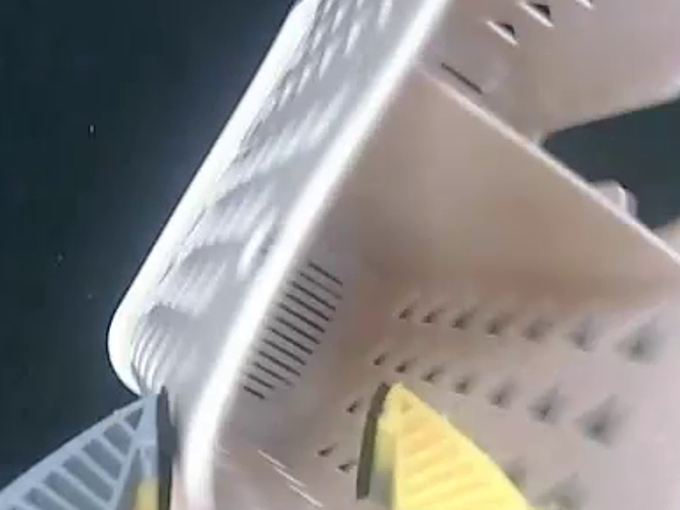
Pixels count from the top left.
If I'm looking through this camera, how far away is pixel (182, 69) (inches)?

Maybe 9.9 in.

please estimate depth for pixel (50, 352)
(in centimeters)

Approximately 23.3 cm.

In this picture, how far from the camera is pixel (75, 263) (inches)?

9.3 in from the camera.

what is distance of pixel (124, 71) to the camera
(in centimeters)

It's about 24.6 cm away.

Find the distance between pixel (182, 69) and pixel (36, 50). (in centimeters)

About 4.4 cm.

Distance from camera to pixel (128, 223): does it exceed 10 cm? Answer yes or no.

Yes.

